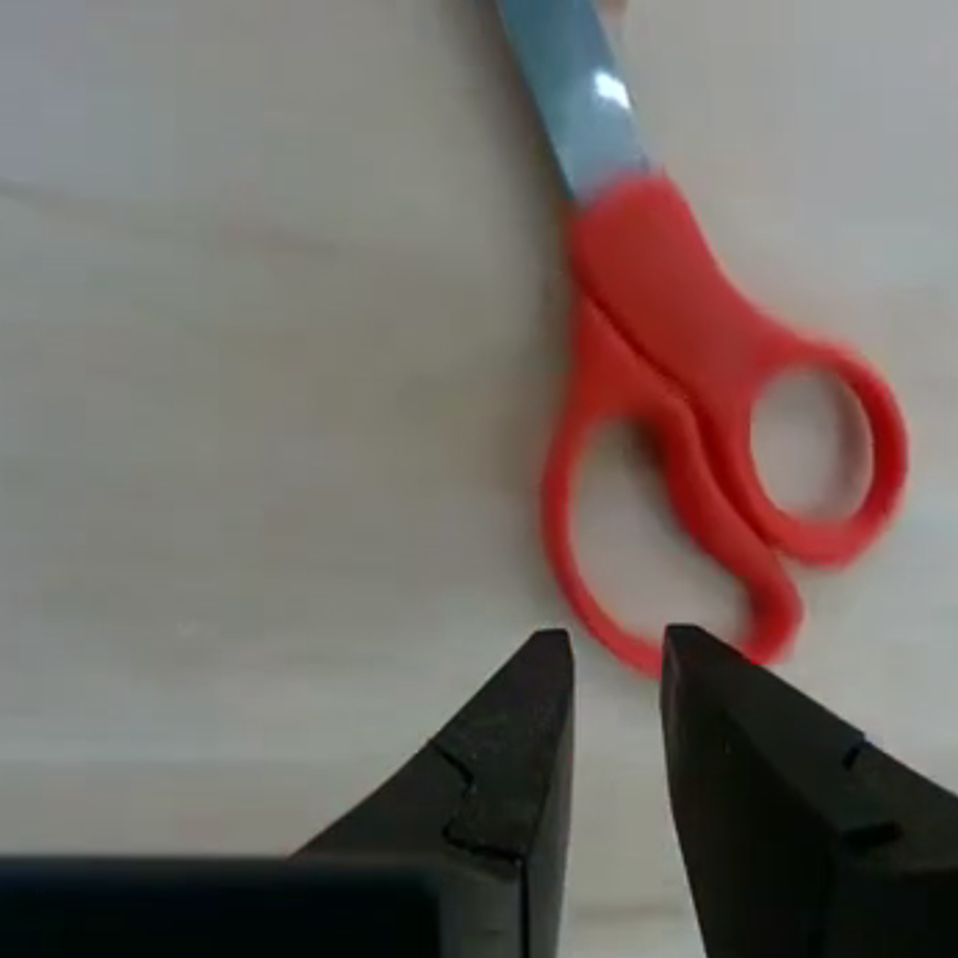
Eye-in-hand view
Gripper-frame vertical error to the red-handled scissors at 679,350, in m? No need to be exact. 0.03 up
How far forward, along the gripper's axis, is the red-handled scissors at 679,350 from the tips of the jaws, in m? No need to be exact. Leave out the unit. 0.03
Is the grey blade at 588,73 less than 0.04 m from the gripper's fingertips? Nope
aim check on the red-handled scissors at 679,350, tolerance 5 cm Yep
